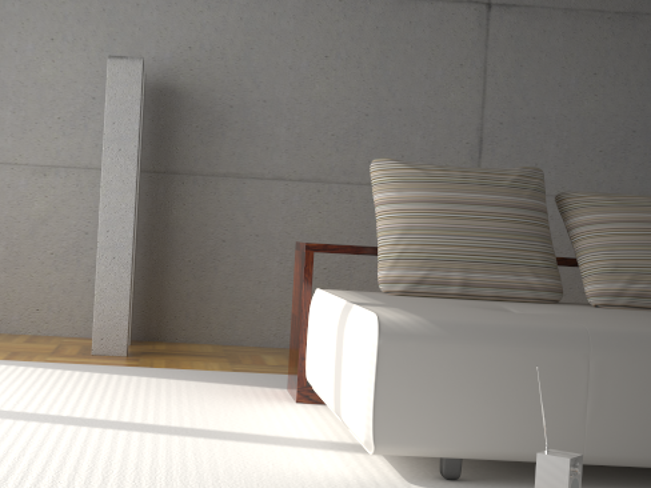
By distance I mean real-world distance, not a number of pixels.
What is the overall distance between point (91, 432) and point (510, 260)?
1.93 meters

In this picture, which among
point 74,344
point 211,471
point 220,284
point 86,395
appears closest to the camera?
point 211,471

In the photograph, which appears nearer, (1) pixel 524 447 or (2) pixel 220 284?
(1) pixel 524 447

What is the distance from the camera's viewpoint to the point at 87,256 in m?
7.47

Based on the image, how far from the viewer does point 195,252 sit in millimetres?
7566

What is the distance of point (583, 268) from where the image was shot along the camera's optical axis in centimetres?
513

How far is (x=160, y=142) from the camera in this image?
296 inches

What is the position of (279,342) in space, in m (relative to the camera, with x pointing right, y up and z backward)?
(-0.30, -0.64, -7.65)

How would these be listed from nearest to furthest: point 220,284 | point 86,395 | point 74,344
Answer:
point 86,395 → point 74,344 → point 220,284

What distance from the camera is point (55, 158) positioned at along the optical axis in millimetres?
7438

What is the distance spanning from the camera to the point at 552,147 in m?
7.87

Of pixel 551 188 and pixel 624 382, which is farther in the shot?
pixel 551 188

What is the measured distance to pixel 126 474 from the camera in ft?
11.6

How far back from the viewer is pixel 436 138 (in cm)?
776

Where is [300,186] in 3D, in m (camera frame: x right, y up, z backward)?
(-0.16, 0.38, -7.65)

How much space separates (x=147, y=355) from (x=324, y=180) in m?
1.74

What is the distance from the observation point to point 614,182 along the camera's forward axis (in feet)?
26.0

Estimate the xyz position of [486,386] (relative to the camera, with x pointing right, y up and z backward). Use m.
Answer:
(0.50, -0.44, -3.72)

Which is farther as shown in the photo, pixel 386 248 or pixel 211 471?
pixel 386 248

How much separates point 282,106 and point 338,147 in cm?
45

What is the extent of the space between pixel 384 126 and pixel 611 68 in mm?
1538

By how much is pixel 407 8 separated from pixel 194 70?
144 centimetres

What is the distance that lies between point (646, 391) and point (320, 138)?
417cm
